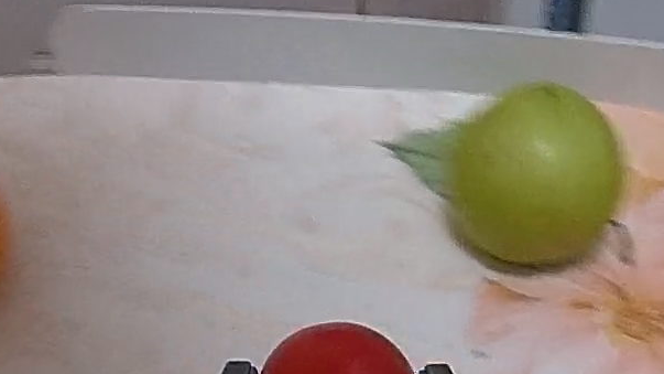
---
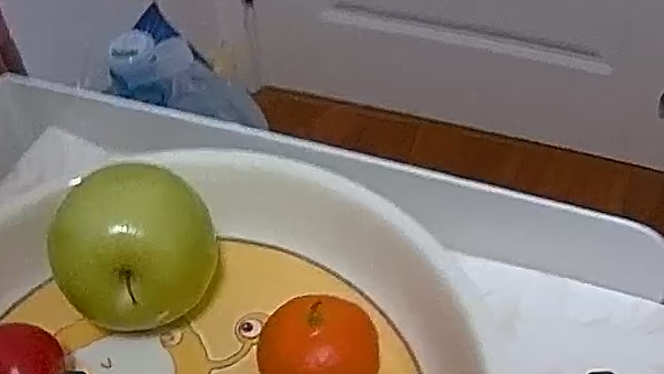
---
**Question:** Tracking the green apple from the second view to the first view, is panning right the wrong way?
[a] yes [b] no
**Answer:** b

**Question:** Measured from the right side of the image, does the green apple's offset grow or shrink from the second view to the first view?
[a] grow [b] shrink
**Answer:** b

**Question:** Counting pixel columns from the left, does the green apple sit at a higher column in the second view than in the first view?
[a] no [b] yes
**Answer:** a

